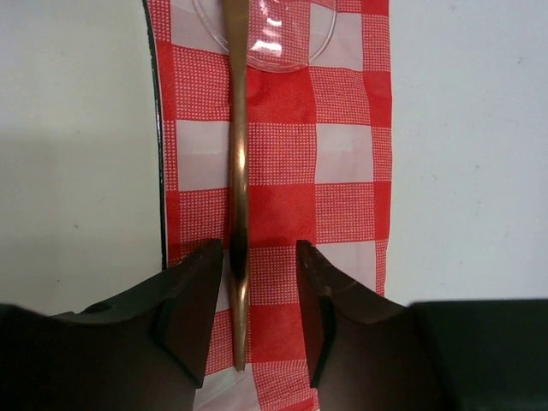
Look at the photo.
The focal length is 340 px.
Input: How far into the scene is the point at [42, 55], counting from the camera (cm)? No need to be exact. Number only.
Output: 11
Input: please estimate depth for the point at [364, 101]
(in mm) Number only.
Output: 166
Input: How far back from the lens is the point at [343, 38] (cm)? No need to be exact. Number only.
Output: 16
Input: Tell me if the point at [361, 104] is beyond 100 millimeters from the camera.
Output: yes
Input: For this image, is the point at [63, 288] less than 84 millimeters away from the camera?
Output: no
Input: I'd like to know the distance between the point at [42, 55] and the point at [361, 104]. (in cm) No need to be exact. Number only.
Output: 13
